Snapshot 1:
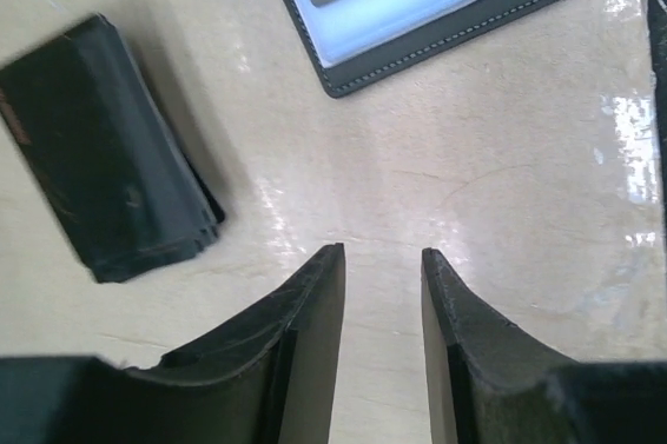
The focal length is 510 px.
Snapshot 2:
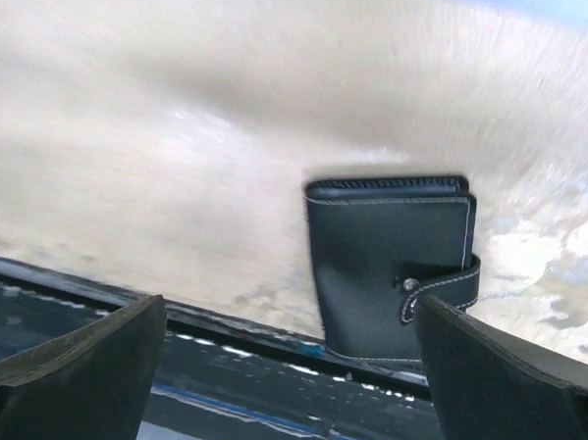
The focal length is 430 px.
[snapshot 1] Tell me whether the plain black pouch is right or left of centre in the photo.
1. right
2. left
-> 2
